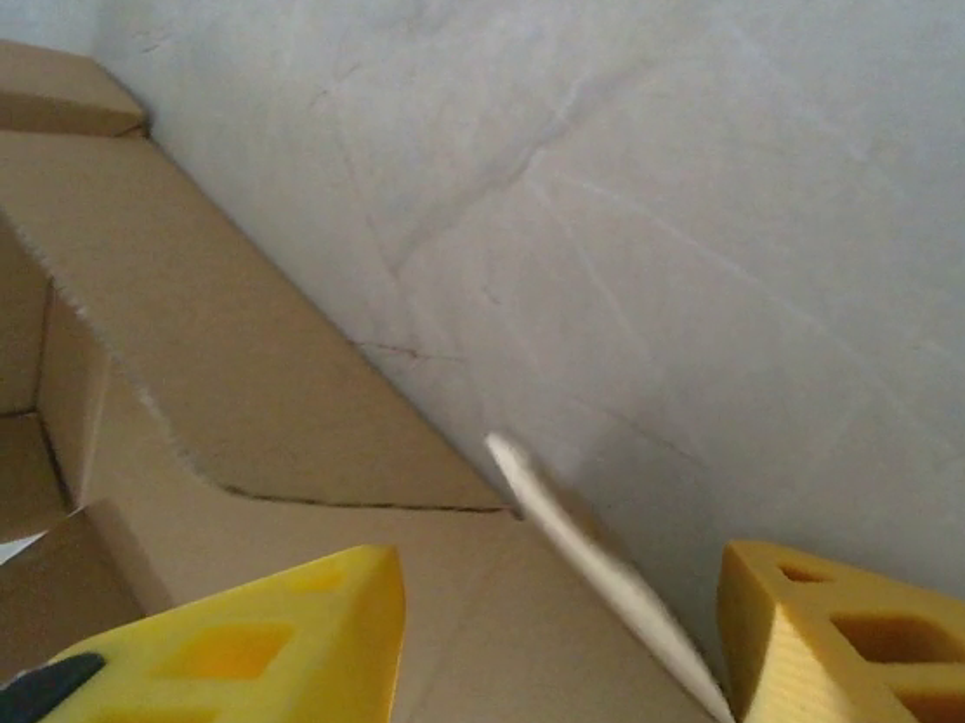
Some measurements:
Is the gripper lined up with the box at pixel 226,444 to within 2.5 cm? nope
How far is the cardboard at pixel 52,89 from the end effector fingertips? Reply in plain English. Distance from the claw tips to the cardboard at pixel 52,89 is estimated at 17.8 cm.
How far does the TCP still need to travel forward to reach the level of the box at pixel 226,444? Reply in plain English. Along the tool axis, the box at pixel 226,444 sits beyond the tool tip by 1.8 cm.
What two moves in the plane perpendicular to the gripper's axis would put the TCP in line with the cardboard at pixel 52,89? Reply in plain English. Aligning the claw with the cardboard at pixel 52,89 in gripper coordinates takes 12.8 cm left and 5.0 cm up.
